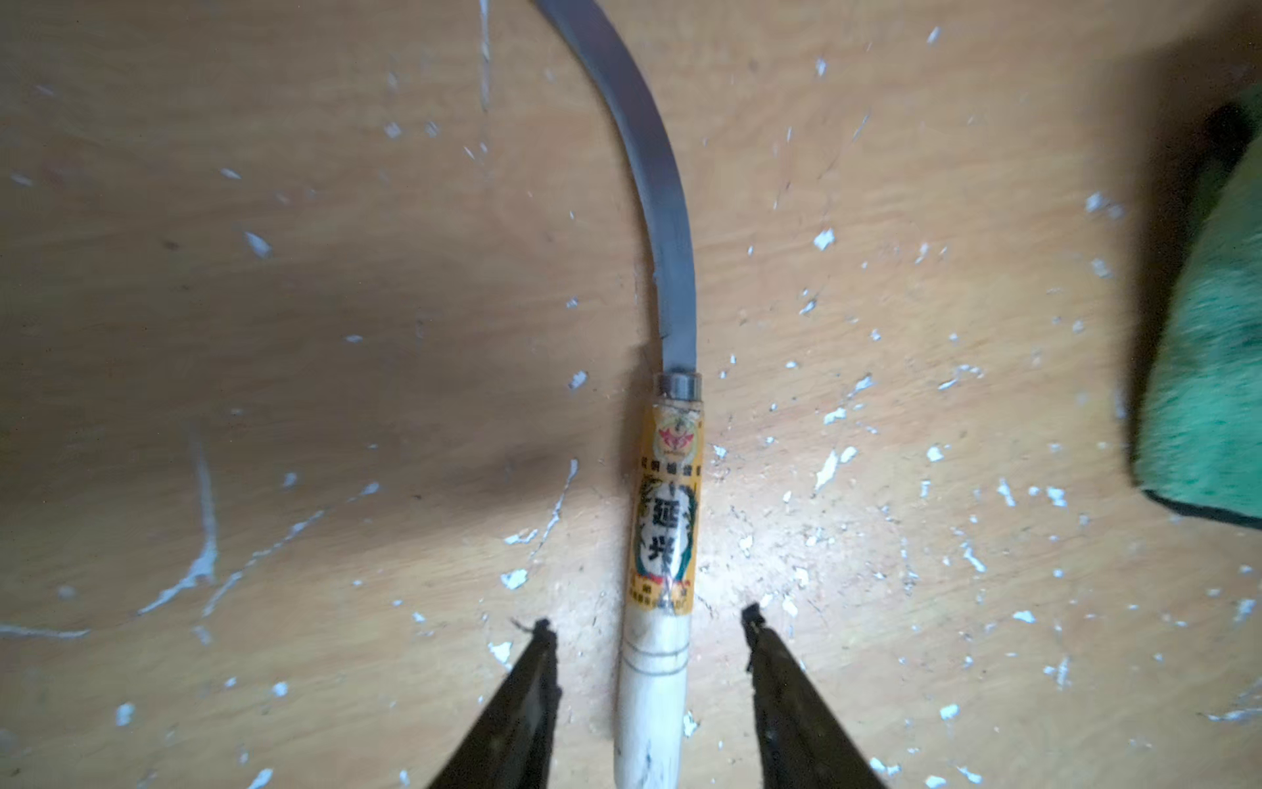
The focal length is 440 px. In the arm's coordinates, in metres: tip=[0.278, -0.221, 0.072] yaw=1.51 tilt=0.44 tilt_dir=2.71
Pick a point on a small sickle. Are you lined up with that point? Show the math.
Small sickle: at (666, 519)
Spot straight below the gripper: (614, 535)
Offset right in the picture ≈ 0.015 m
Offset up in the picture ≈ 0.011 m
Picture right, in the arm's axes = (cos(yaw), sin(yaw)) = (cos(1.51), sin(1.51)) = (0.061, 0.998)
Picture up, in the arm's axes = (-sin(yaw), cos(yaw)) = (-0.998, 0.061)
Move = offset right × picture right + offset up × picture up = 0.015 × (0.061, 0.998) + 0.011 × (-0.998, 0.061) = (-0.010, 0.016) m
New position = tip + move = (0.278, -0.221) + (-0.010, 0.016) = (0.268, -0.205) m
Distance to move = √((-0.010)² + 0.016²) = 0.019 m
Lined up (within 0.02 m)? 0.019 < 0.02, so yes
